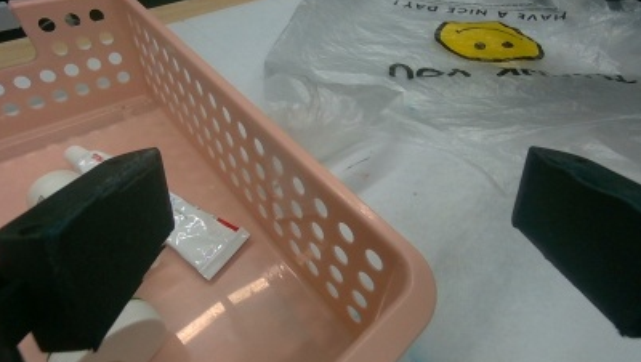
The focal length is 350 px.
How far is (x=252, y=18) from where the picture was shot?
40.5 centimetres

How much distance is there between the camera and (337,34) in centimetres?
37.8

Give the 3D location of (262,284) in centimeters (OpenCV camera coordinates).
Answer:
(-3.2, 5.6, 18.9)

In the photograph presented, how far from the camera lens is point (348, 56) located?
0.349 meters

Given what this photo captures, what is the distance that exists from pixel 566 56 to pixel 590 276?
416mm

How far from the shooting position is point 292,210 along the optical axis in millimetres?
164

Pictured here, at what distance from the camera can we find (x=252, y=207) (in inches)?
8.22

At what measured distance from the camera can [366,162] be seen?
0.839 feet

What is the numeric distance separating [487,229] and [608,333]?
78 mm

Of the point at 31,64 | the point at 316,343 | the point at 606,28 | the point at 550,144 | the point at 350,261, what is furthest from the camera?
the point at 606,28

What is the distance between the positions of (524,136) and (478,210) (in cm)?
9.8

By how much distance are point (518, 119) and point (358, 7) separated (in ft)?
0.804

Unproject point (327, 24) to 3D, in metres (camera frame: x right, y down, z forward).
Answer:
(0.008, -0.176, 0.391)

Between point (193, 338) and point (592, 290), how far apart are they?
0.165 meters

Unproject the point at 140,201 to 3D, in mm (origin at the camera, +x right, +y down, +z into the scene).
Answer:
(-37, 4, 71)

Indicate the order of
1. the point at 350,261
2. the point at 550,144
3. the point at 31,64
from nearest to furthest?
1. the point at 350,261
2. the point at 31,64
3. the point at 550,144

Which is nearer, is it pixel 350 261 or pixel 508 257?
pixel 350 261

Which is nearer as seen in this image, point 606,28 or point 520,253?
point 520,253

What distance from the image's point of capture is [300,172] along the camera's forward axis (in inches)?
5.59

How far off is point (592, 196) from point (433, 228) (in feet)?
0.533

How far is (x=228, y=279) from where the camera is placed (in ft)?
0.623

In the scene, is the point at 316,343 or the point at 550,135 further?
the point at 550,135

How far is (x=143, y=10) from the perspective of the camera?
0.730ft
